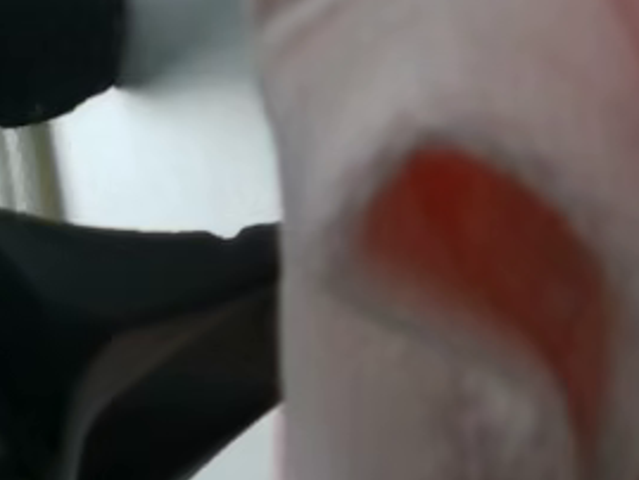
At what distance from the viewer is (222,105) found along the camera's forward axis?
253 mm

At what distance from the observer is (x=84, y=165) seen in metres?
0.290

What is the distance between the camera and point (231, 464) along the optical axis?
0.890 feet

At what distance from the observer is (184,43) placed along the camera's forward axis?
258 millimetres

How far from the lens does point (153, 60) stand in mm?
266

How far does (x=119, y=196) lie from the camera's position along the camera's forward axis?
282mm

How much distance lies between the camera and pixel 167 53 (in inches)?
10.32

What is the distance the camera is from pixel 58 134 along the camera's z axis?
0.295 metres

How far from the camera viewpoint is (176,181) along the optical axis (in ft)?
0.878
